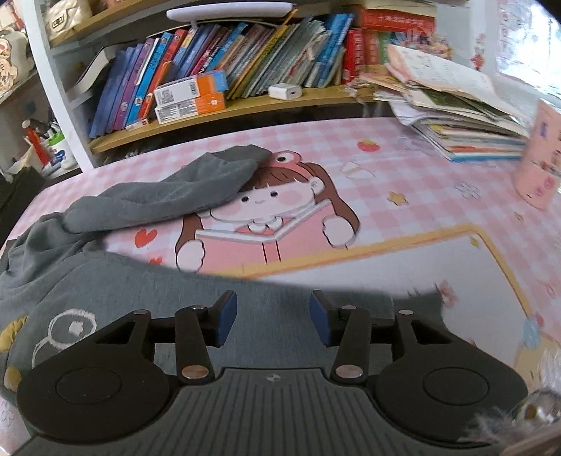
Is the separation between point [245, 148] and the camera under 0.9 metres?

Yes

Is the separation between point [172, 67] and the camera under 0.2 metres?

No

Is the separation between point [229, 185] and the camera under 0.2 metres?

No

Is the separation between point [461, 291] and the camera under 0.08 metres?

No

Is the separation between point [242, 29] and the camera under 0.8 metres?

Yes

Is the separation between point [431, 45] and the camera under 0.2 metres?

No

